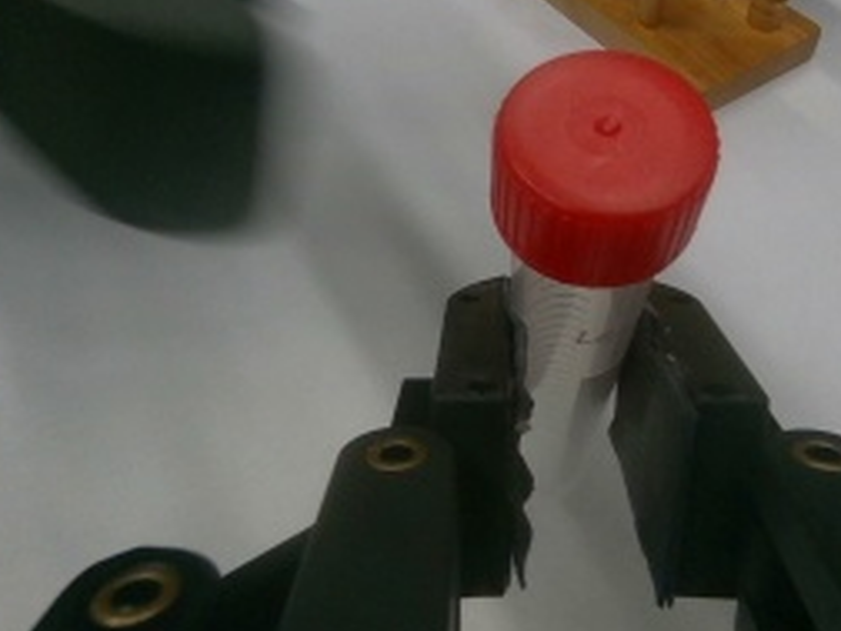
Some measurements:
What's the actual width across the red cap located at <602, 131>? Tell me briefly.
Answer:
About 1.8 cm, judging by the image.
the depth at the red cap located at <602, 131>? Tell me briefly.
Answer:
Depth: 6.1 cm.
